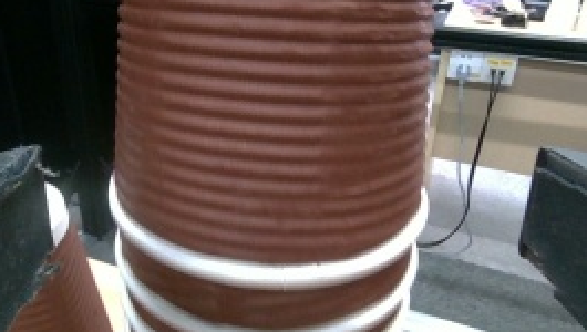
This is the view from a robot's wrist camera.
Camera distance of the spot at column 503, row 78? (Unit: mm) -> 1399 mm from the camera.
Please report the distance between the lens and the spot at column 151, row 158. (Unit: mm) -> The camera is 101 mm from the spot at column 151, row 158.
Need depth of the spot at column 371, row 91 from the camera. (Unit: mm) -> Close to 96 mm.
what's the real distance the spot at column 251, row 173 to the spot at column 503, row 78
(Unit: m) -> approx 1.456 m
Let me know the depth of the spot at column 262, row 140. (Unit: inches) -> Around 3.6 in.
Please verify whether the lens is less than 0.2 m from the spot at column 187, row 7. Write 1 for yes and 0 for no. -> 1
